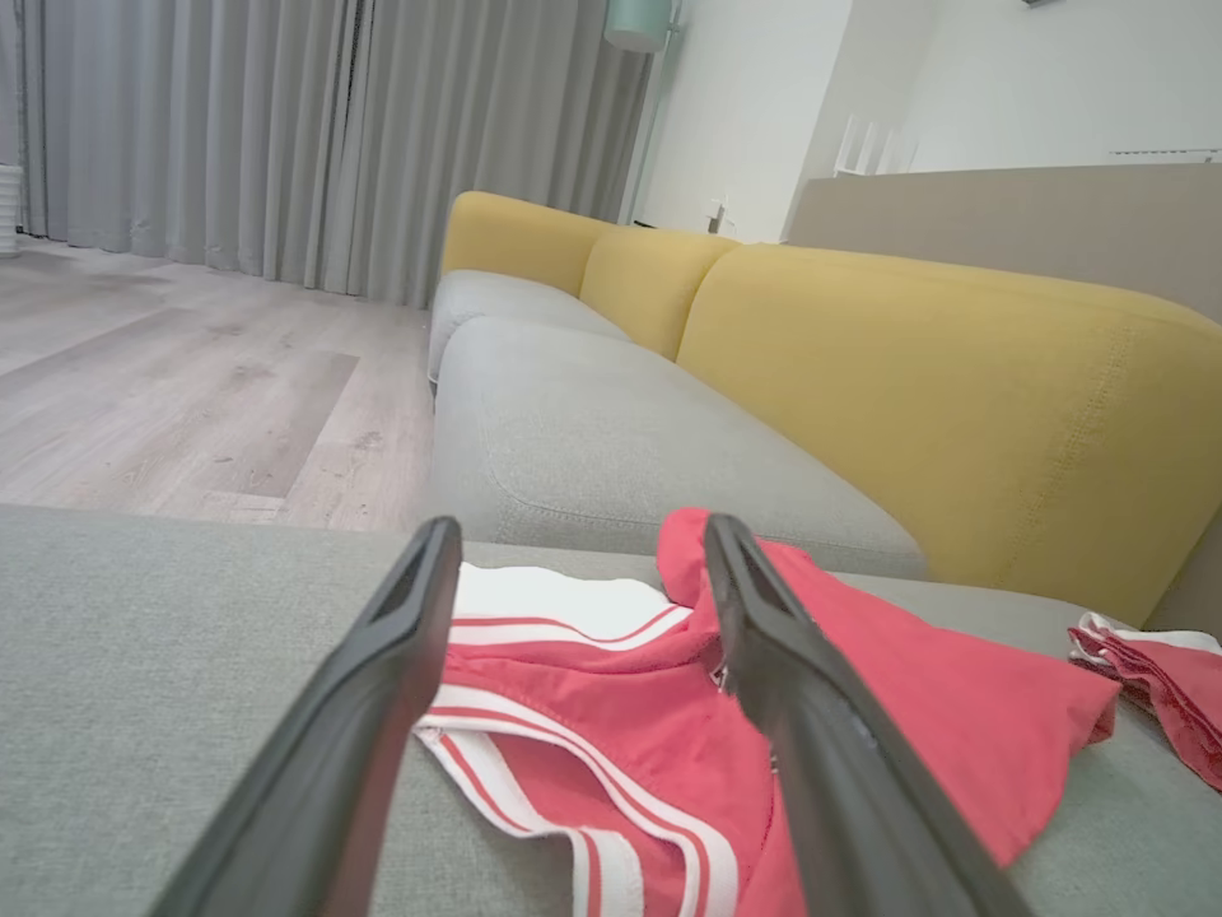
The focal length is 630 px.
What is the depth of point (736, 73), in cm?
226.6
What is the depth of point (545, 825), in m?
0.212
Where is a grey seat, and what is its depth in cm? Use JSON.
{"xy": [586, 441], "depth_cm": 72.7}
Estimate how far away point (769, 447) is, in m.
0.911
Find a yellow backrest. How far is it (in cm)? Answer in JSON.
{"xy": [1027, 405], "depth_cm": 70.9}
